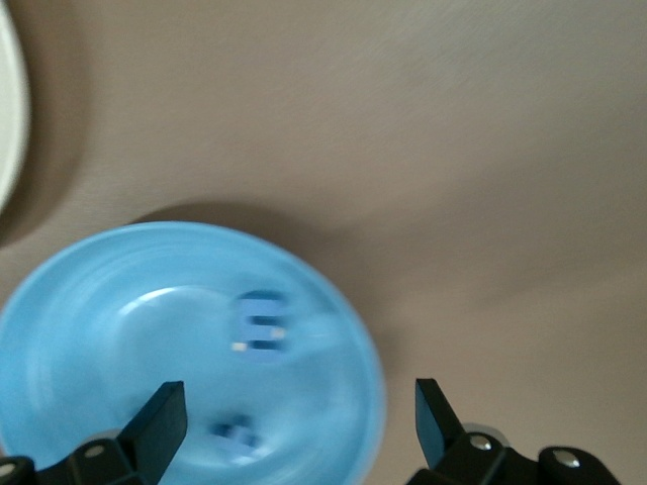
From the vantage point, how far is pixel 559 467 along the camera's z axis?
9.1 cm

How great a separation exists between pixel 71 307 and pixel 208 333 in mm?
71

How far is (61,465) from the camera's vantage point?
10.2cm

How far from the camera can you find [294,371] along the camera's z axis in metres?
0.219

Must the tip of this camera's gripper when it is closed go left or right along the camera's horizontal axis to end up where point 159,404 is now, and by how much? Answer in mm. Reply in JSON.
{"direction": "left", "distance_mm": 44}

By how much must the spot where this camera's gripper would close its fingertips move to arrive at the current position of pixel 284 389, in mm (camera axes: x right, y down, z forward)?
(-13, 23, 58)

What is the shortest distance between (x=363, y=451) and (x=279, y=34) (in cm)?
21.4

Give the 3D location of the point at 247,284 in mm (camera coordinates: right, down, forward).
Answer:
(-41, 21, 204)

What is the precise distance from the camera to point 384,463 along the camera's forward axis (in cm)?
24.3

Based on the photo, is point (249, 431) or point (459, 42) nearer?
point (459, 42)

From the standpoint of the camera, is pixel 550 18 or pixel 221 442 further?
pixel 221 442

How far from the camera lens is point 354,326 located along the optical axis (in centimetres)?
18.8

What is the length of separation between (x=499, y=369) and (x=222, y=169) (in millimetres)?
192

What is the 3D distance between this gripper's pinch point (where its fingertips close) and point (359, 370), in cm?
5.0

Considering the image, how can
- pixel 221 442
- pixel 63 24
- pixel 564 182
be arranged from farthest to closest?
1. pixel 221 442
2. pixel 564 182
3. pixel 63 24

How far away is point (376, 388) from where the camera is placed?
19.8cm

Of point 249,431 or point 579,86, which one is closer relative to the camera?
point 579,86

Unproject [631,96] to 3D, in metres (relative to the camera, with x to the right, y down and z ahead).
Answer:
(0.150, -0.072, 0.190)

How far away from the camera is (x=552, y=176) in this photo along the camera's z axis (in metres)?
0.199

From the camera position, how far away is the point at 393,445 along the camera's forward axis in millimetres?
240

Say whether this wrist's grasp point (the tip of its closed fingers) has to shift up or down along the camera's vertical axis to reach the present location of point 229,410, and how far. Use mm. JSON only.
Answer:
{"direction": "down", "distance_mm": 37}

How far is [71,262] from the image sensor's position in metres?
0.181

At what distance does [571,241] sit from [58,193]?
0.880 feet

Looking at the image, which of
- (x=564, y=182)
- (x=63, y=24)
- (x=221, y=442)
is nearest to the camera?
(x=63, y=24)

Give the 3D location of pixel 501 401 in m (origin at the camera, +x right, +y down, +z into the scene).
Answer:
(0.106, 0.095, 0.233)

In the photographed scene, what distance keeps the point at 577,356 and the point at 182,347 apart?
0.226m

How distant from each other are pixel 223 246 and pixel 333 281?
0.199ft
